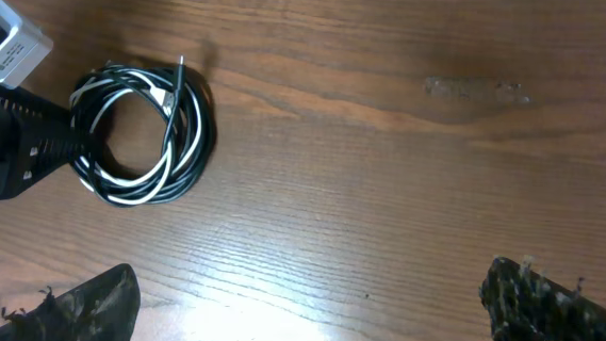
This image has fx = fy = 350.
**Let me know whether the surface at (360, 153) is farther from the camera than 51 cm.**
No

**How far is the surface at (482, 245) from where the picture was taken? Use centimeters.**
About 27.5 cm

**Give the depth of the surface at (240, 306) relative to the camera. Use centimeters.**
About 30.0 cm

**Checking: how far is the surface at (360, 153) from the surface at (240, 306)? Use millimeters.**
About 168 mm

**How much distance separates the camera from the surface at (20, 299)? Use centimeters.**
About 32.8 cm

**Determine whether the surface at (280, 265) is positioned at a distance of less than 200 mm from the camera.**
No

